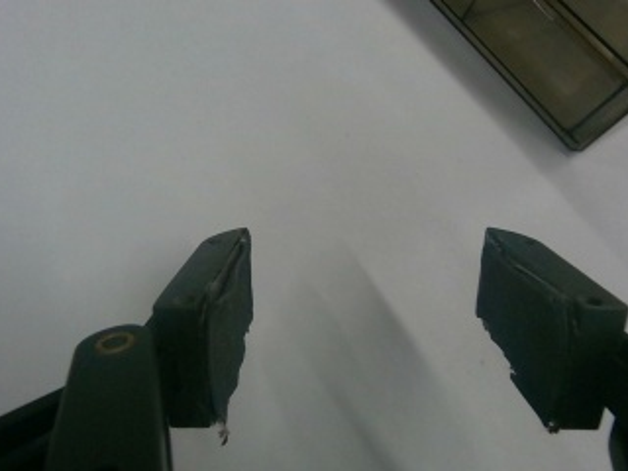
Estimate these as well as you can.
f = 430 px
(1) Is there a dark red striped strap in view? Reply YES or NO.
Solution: NO.
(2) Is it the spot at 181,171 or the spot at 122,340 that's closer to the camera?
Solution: The spot at 122,340 is closer.
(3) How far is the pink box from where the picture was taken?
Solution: I can't answer that: there isn't a pink box in the photo.
